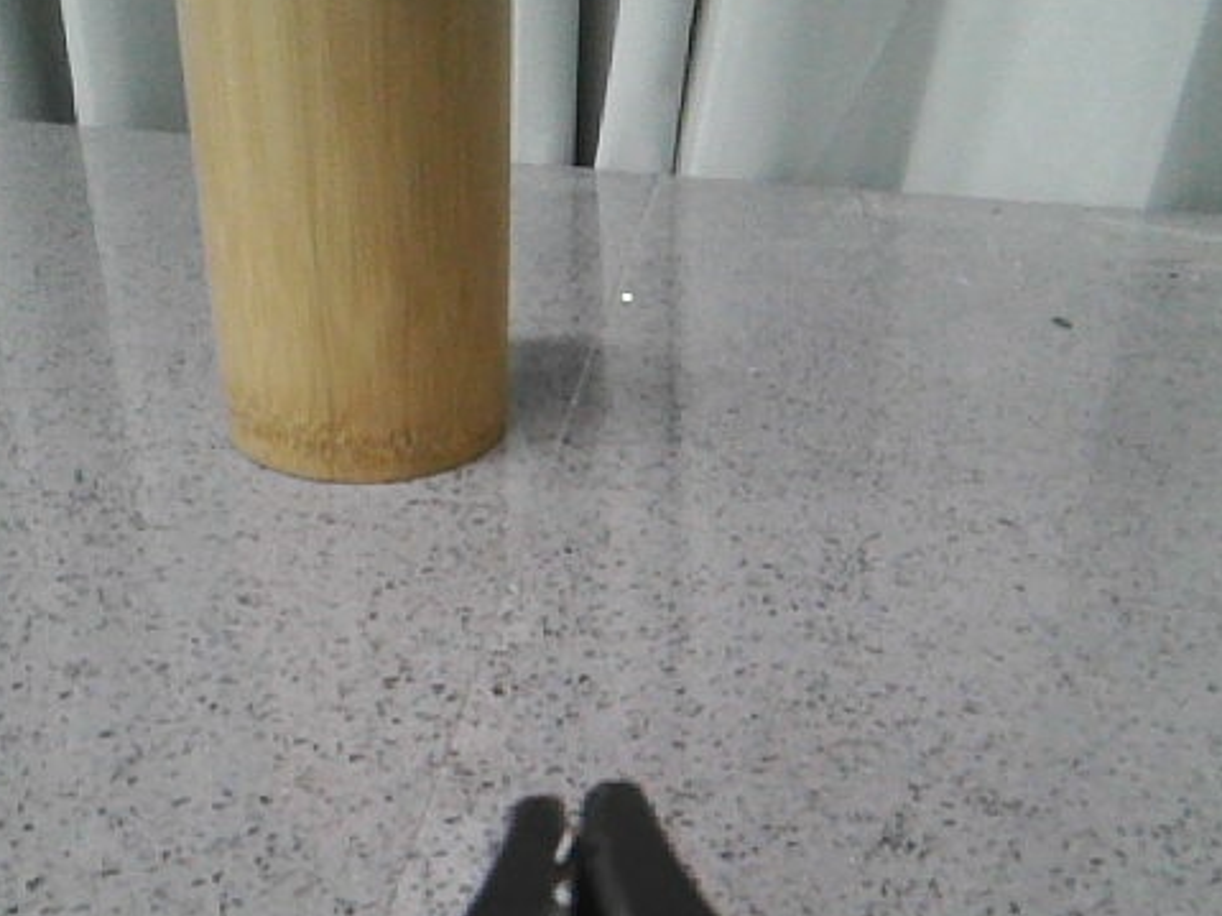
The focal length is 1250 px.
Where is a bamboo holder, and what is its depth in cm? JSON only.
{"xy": [350, 80], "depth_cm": 27.6}
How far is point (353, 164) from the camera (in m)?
0.285
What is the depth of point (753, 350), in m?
0.431
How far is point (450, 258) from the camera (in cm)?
30.7
